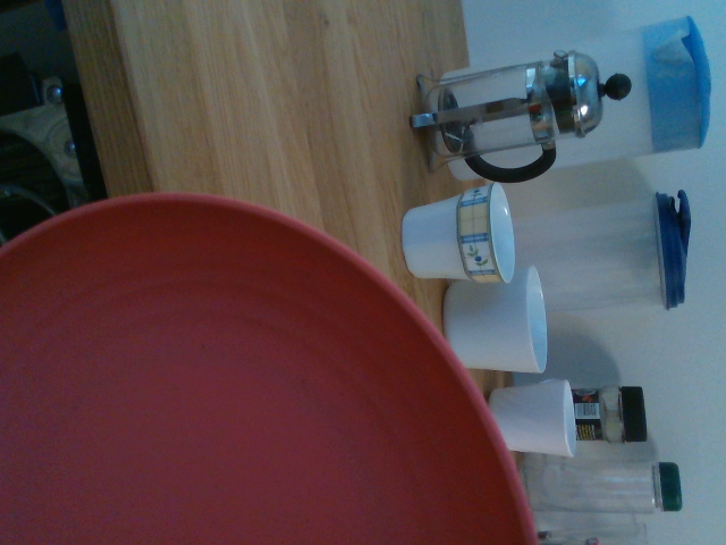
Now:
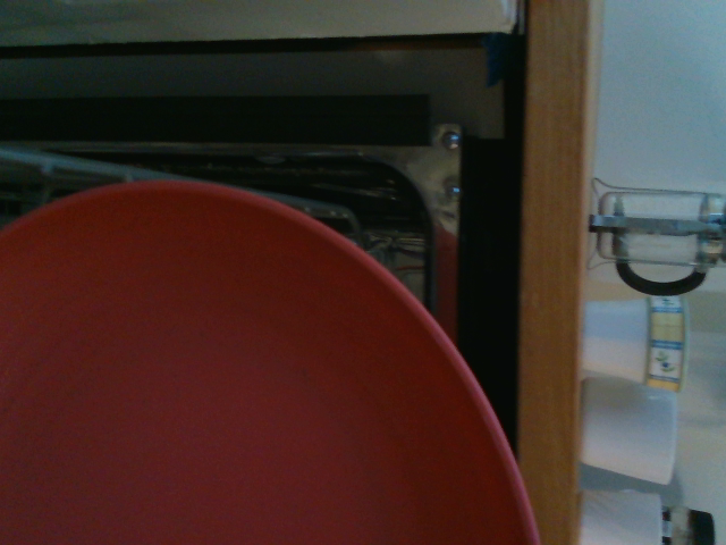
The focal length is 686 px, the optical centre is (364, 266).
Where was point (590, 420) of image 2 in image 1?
[452, 326]
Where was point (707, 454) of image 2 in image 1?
[652, 339]
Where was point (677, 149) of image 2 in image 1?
[559, 31]
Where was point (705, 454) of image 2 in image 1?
[650, 339]
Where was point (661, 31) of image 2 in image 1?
out of view
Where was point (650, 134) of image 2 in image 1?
[529, 22]
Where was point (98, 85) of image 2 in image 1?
out of view
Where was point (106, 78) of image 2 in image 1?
out of view
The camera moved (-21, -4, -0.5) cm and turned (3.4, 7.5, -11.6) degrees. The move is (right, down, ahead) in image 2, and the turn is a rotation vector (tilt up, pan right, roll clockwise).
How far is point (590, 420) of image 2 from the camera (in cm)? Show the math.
In image 1: (452, 326)
Lens distortion: small
Without the rotation = (452, 326) rotated by (-3.4, -7.5, 11.6) degrees = (345, 374)
Disparity in x = 345 − 590 = -245 px
Pixels from centre = 345 − 364 = -19 px
Depth = (focal length × move right − pixels from centre × move ahead) / disparity = (686 × (-21) − (-19) × (-0.5)) / (-245) = (-14406 − 9.5) / (-245) = -14415.5 / (-245) = 58.8 cm
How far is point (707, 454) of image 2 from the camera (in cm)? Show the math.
In image 1: (652, 339)
Lens distortion: small
Without the rotation = (652, 339) rotated by (-3.4, -7.5, 11.6) degrees = (531, 422)
Disparity in x = 531 − 707 = -176 px
Pixels from centre = 531 − 364 = 167 px
Depth = (focal length × move right − pixels from centre × move ahead) / disparity = (686 × (-21) − 167 × (-0.5)) / (-176) = (-14406 − (-83.5)) / (-176) = -14322.5 / (-176) = 81.4 cm
